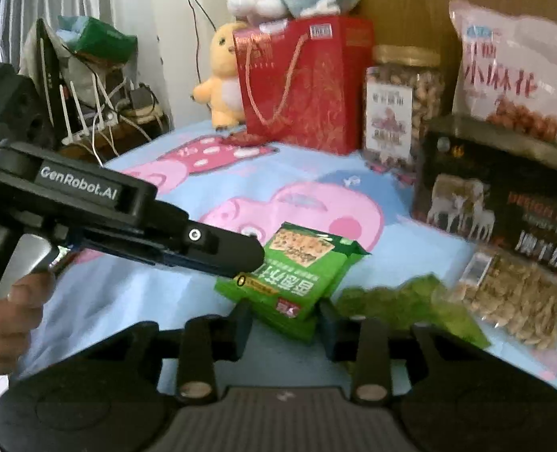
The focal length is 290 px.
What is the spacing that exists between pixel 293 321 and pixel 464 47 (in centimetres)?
35.7

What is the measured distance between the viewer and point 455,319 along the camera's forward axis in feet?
0.461

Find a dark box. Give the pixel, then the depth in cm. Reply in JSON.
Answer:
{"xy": [511, 213], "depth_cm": 16.9}

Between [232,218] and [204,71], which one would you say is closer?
[232,218]

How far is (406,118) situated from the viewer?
0.299m

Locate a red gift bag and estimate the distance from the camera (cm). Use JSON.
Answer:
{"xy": [307, 81], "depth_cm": 36.5}

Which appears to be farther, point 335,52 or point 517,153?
point 335,52

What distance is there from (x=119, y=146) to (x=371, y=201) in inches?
25.78

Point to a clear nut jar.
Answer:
(403, 105)

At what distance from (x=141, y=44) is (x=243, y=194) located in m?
0.682

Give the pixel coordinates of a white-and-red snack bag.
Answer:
(531, 81)

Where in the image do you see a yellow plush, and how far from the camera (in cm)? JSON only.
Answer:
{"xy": [223, 77], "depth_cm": 49.3}

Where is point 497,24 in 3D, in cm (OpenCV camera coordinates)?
(25.1, -23.7, 21.3)

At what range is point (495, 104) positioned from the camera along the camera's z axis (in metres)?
0.245

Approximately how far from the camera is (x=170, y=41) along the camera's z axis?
61.6cm

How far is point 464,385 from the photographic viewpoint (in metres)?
0.050

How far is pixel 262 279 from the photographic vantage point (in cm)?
16.1

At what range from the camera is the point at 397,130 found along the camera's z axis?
0.314m

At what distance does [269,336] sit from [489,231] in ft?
0.590

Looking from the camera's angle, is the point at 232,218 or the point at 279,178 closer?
the point at 232,218

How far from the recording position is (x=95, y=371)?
55 mm

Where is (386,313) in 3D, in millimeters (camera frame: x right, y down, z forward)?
(60, 48, 152)
